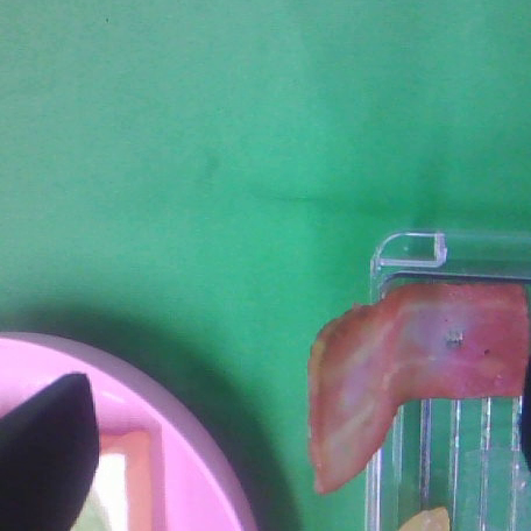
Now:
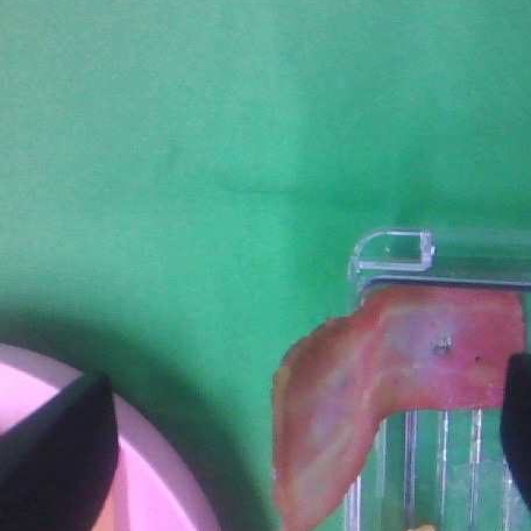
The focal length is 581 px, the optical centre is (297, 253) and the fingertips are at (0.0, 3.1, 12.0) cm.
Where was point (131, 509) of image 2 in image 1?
[167, 490]
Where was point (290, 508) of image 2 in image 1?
[323, 463]
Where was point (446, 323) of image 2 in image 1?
[458, 319]
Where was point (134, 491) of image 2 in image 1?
[170, 474]
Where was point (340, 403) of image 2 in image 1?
[365, 380]
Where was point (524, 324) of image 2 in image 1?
[529, 320]
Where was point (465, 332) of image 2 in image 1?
[475, 328]
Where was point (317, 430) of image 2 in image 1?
[346, 400]
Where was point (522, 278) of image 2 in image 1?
[528, 274]
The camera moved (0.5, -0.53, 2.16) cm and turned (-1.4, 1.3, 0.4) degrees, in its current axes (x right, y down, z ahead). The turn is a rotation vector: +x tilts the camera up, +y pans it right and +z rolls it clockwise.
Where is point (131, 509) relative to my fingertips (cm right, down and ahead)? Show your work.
Same point in image 1: (167, 490)
Lens distortion: small
Corrected for the turn = (167, 490) rotated by (1.4, -1.3, -0.4) degrees = (156, 476)
Parallax in y = 476 - 509 = -33 px
Pixels from centre = 476 - 253 = 223 px
Depth = (focal length * move down - pixels from centre * move ahead) / parallax = (581 * (-0.53) - 223 * 2.16) / (-33) = (-307.93 - 481.68) / (-33) = -789.61 / (-33) = 23.9 cm
Right of the camera = (x - centre x) * depth / focal length = (131 - 297) * 23.9 / 581 = -6.8 cm
Down from the camera = (y - centre y) * depth / focal length = (509 - 253) * 23.9 / 581 = 10.5 cm
Offset = (right, down, depth) - fingertips = (-6.8, 10.5, 23.9) - (0.0, 3.1, 12.0) = (-6.8, 7.4, 11.9) cm
Between the fingers? no
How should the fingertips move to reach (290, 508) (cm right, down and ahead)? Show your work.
Same point in image 1: (323, 463)
Lens distortion: small
Corrected for the turn = (323, 463) rotated by (1.4, -1.3, -0.4) degrees = (311, 447)
Parallax in y = 447 - 508 = -61 px
Pixels from centre = 447 - 253 = 194 px
Depth = (focal length * move down - pixels from centre * move ahead) / parallax = (581 * (-0.53) - 194 * 2.16) / (-61) = (-307.93 - 419.04) / (-61) = -726.97 / (-61) = 11.9 cm
Right of the camera = (x - centre x) * depth / focal length = (290 - 297) * 11.9 / 581 = -0.1 cm
Down from the camera = (y - centre y) * depth / focal length = (508 - 253) * 11.9 / 581 = 5.2 cm
Offset = (right, down, depth) - fingertips = (-0.1, 5.2, 11.9) - (0.0, 3.1, 12.0) = (-0.1, 2.1, -0.1) cm
Between the fingers? no
